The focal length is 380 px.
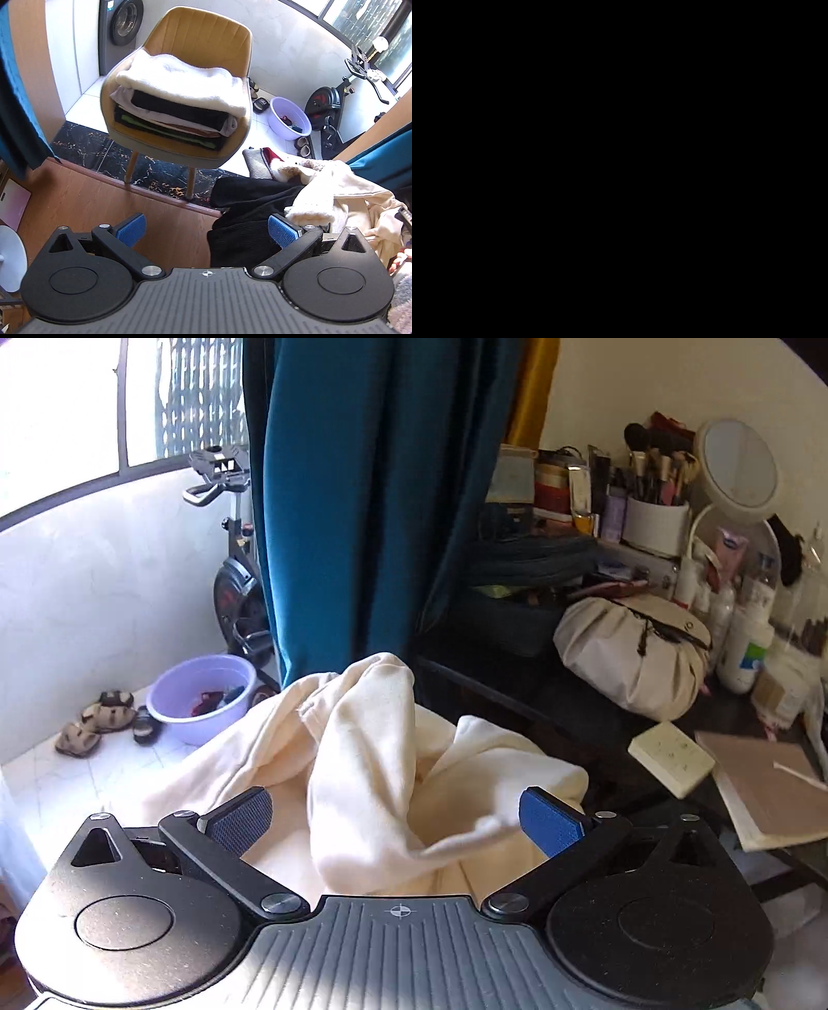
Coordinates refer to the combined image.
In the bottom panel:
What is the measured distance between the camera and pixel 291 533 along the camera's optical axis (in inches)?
14.48

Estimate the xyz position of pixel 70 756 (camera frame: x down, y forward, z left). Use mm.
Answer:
(241, 1184, 1374)

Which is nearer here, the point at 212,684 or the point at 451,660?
the point at 451,660

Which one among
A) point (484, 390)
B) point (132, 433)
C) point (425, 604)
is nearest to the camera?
point (484, 390)

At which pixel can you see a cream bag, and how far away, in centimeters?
(632,654), 37.7 centimeters

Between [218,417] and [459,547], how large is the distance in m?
1.76

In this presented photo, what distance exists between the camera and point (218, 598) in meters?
1.51

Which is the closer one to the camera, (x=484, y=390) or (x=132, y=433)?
(x=484, y=390)

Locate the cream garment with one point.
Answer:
(373, 751)

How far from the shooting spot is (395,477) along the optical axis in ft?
1.07

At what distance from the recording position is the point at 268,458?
0.31 metres

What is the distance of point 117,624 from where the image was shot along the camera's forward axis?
1.37 meters

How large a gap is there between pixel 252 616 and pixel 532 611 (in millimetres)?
1108

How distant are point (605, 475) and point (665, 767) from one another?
0.52 meters

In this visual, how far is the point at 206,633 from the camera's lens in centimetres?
171.7

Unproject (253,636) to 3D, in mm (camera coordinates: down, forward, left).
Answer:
(-187, 1100, 425)

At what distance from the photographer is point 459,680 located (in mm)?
472

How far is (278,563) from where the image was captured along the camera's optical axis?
0.40 metres

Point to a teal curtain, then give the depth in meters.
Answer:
(352, 494), 0.333 meters

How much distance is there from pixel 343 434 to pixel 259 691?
1.24 metres

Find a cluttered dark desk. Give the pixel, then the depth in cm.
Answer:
[585, 700], 42.7 cm
